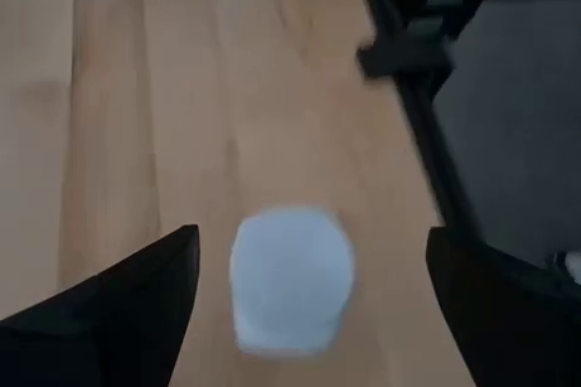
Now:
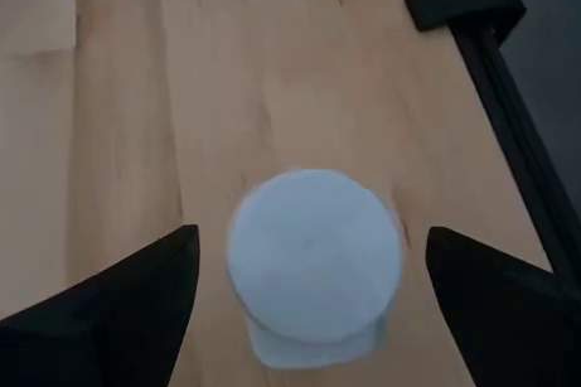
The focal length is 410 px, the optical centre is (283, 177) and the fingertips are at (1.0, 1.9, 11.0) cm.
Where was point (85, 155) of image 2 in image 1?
[77, 177]
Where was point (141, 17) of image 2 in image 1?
[130, 59]
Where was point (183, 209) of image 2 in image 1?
[162, 226]
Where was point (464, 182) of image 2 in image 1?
[397, 210]
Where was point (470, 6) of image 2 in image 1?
[409, 64]
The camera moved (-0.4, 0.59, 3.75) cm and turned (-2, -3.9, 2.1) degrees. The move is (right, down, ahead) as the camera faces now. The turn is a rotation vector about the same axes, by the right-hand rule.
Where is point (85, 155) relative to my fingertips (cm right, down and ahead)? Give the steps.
In image 1: (77, 177)
Lens distortion: small
Without the rotation = (77, 177) rotated by (2, 3.9, -2.1) degrees = (111, 170)
Disparity in x = 111 − 85 = 26 px
Pixels from centre = 111 − 283 = -172 px
Depth = (focal length × move right − pixels from centre × move ahead) / disparity = (410 × (-0.4) − (-172) × 3.75) / 26 = (-164 − (-645)) / 26 = 481 / 26 = 18.5 cm
Right of the camera = (x − centre x) × depth / focal length = (85 − 283) × 18.5 / 410 = -8.9 cm
Down from the camera = (y − centre y) × depth / focal length = (155 − 177) × 18.5 / 410 = -1.0 cm
Offset = (right, down, depth) − fingertips = (-8.9, -1.0, 18.5) − (1.0, 1.9, 11.0) = (-9.9, -2.9, 7.5) cm
Between the fingers? no
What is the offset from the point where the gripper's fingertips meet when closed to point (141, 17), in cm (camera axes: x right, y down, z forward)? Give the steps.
In image 1: (130, 59)
Lens distortion: small
Without the rotation = (130, 59) rotated by (2, 3.9, -2.1) degrees = (155, 51)
Disparity in y = 51 − 17 = 34 px
Pixels from centre = 51 − 177 = -126 px
Depth = (focal length × move down − pixels from centre × move ahead) / disparity = (410 × 0.59 − (-126) × 3.75) / 34 = (241.9 − (-472.5)) / 34 = 714.4 / 34 = 21.0 cm
Right of the camera = (x − centre x) × depth / focal length = (141 − 283) × 21.0 / 410 = -7.3 cm
Down from the camera = (y − centre y) × depth / focal length = (17 − 177) × 21.0 / 410 = -8.2 cm
Offset = (right, down, depth) − fingertips = (-7.3, -8.2, 21.0) − (1.0, 1.9, 11.0) = (-8.3, -10.1, 10.0) cm
Between the fingers? no
